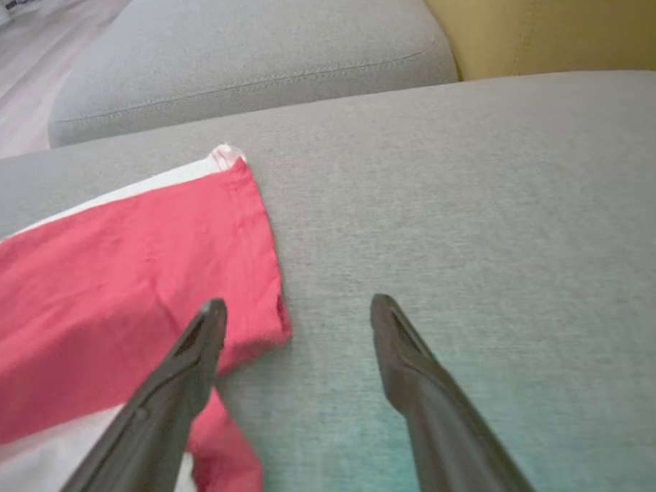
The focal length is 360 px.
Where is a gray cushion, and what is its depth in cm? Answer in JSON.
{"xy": [204, 55], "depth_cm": 44.0}
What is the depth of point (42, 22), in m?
2.336
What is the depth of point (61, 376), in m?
0.142
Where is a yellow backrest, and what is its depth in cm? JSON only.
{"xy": [519, 32], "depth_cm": 35.1}
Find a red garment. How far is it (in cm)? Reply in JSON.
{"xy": [12, 340], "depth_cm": 15.1}
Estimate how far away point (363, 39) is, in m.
0.413
